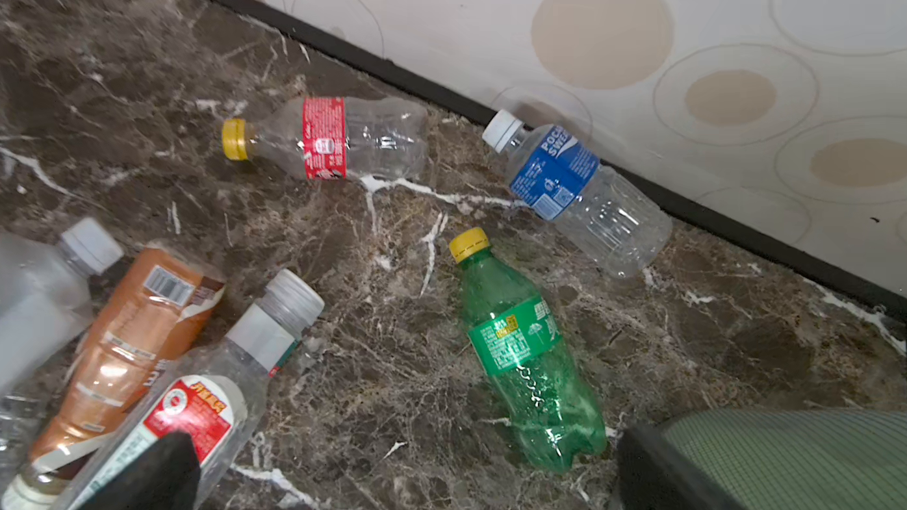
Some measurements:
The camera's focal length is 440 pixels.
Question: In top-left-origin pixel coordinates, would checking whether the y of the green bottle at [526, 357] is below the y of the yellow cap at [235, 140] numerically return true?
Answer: no

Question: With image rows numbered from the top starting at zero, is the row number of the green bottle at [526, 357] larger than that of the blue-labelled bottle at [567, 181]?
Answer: yes

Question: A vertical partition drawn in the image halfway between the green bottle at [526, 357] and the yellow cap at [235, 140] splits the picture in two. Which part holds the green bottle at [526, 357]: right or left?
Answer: right

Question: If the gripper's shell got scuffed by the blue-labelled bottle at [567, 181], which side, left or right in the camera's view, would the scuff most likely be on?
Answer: right

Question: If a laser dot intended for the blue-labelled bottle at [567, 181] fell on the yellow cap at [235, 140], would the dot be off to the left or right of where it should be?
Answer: left

